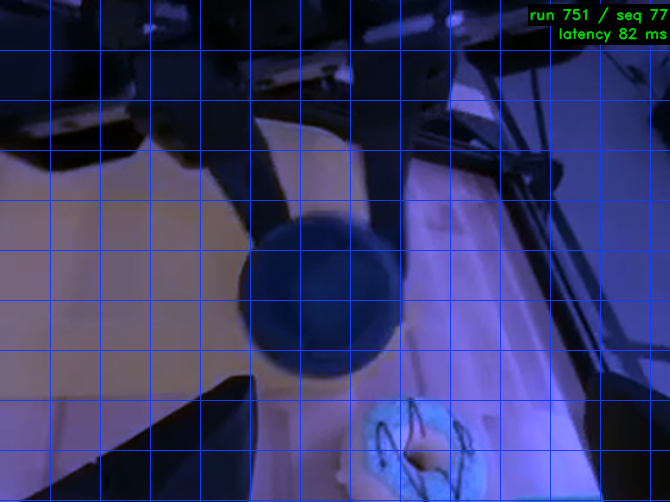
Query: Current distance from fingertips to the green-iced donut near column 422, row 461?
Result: 27.5 centimeters
